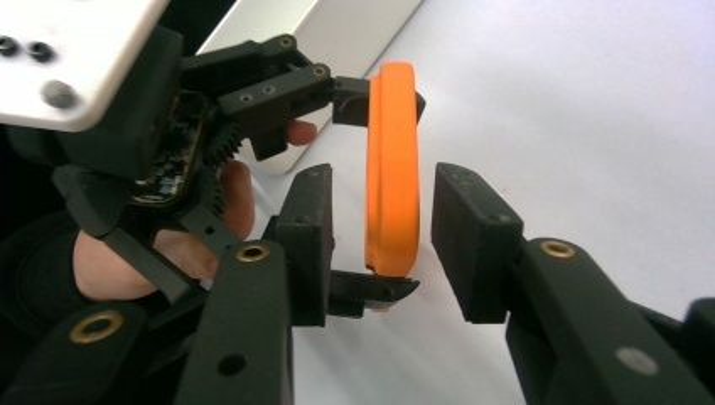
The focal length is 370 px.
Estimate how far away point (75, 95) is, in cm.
8.9
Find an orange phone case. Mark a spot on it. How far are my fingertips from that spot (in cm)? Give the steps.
Where the fingertips would meet: at (385, 223), depth ~ 11.2 cm
Orange phone case: at (393, 162), depth ~ 11.4 cm
Forward = object depth - fingertip depth = 11.4 - 11.2 = 0.2 cm
Right of the fingertips ~ 0.3 cm
Down from the fingertips ~ -1.9 cm
Straight-line distance = sqrt(forward**2 + right**2 + down**2) = sqrt(0.2**2 + 0.3**2 + (-1.9)**2) = 1.9 cm
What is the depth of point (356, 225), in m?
0.305
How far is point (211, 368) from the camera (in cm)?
4.6
